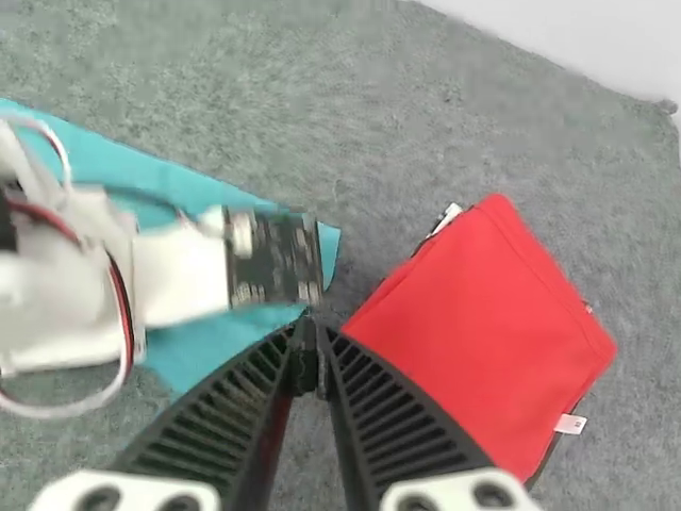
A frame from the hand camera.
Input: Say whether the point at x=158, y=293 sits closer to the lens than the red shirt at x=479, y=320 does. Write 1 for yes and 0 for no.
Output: 1
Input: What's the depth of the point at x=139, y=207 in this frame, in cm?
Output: 32.2 centimetres from the camera.
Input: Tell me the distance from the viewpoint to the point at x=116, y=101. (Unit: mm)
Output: Roughly 343 millimetres.
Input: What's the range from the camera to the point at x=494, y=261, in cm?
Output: Approximately 33.7 centimetres.
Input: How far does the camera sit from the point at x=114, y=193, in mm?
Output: I'd say 319 millimetres.
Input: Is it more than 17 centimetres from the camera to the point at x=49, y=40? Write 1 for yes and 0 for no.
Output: 1
